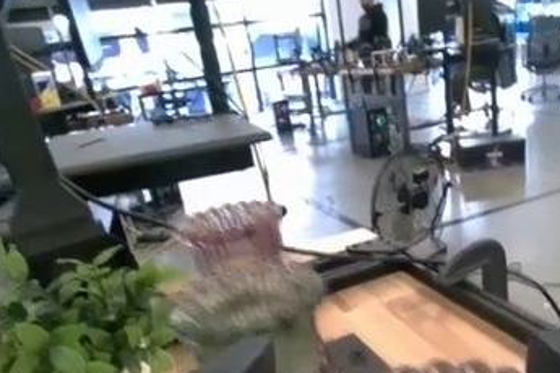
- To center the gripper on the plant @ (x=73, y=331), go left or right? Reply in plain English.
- My answer: left.
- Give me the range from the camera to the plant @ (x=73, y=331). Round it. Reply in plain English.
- The depth is 36 centimeters.
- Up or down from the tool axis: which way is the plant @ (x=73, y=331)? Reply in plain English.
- Move the gripper down.
